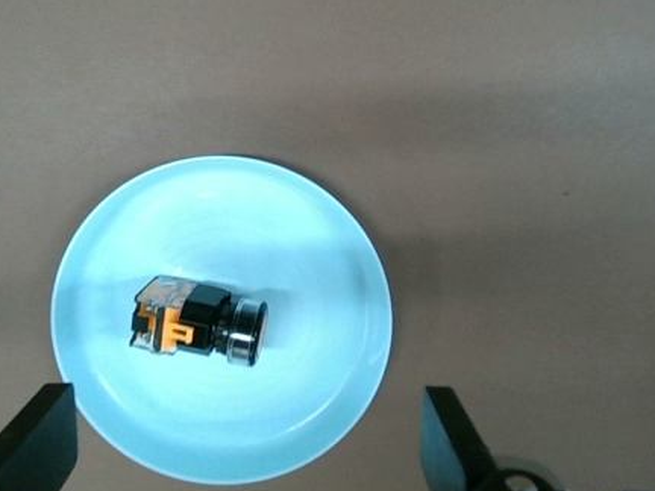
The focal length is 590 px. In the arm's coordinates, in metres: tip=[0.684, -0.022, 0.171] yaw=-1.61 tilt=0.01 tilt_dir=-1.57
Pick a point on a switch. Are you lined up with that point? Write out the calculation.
Switch: at (197, 323)
Going straight down, the gripper lands at: (264, 280)
Error right in the picture ~ -0.033 m
Error up in the picture ~ -0.013 m
Picture right, in the arm's axes = (cos(yaw), sin(yaw)) = (cos(-1.61), sin(-1.61)) = (-0.039, -0.999)
Picture up, in the arm's axes = (-sin(yaw), cos(yaw)) = (0.999, -0.039)
Move = error right * picture right + error up * picture up = -0.033 * (-0.039, -0.999) + (-0.013) * (0.999, -0.039) = (-0.012, 0.033) m
New position = tip + move = (0.684, -0.022) + (-0.012, 0.033) = (0.672, 0.011) m
Distance to move = sqrt((-0.012)**2 + 0.033**2) = 0.035 m
Lined up (within 0.02 m)? 0.035 >= 0.02, so no
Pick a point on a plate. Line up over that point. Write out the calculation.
Plate: at (252, 223)
Going straight down, the gripper lands at: (264, 280)
Error right in the picture ~ -0.005 m
Error up in the picture ~ 0.033 m
Picture right, in the arm's axes = (cos(yaw), sin(yaw)) = (cos(-1.61), sin(-1.61)) = (-0.039, -0.999)
Picture up, in the arm's axes = (-sin(yaw), cos(yaw)) = (0.999, -0.039)
Move = error right * picture right + error up * picture up = -0.005 * (-0.039, -0.999) + 0.033 * (0.999, -0.039) = (0.033, 0.004) m
New position = tip + move = (0.684, -0.022) + (0.033, 0.004) = (0.717, -0.018) m
Distance to move = sqrt(0.033**2 + 0.004**2) = 0.033 m
Lined up to begin with (within 0.02 m)? 0.033 >= 0.02, so no
